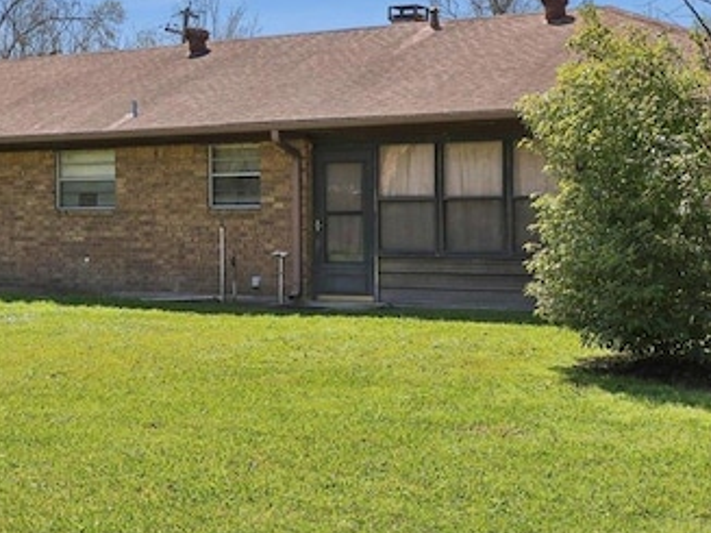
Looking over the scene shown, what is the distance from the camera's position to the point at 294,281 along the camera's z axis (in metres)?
14.6

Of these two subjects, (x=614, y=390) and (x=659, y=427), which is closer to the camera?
(x=659, y=427)

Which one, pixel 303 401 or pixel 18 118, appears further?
pixel 18 118

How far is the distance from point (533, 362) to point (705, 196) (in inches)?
74.2

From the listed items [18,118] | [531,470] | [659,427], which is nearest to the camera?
[531,470]

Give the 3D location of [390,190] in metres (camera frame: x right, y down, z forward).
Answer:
(0.45, -0.99, 14.35)

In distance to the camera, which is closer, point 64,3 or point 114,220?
point 114,220

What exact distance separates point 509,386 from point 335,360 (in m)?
1.78

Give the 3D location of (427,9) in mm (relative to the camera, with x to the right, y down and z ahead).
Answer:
(1245, -4497, 19276)

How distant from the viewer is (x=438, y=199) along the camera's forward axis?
554 inches

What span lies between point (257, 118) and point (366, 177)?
64.4 inches

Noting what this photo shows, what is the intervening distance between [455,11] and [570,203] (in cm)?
2957

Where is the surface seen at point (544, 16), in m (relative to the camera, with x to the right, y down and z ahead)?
(2.86, -3.80, 16.88)

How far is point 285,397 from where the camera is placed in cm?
738

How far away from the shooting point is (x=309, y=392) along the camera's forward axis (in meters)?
7.57

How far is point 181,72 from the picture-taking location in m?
17.9

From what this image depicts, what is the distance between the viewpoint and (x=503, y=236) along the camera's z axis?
1381 centimetres

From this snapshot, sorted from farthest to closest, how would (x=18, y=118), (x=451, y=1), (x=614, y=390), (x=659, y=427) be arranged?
(x=451, y=1) → (x=18, y=118) → (x=614, y=390) → (x=659, y=427)

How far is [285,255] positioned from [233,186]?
131cm

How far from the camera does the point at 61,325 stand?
11714 mm

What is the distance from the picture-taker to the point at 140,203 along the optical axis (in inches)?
613

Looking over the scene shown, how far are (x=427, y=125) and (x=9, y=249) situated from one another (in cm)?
690

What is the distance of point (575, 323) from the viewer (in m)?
8.68
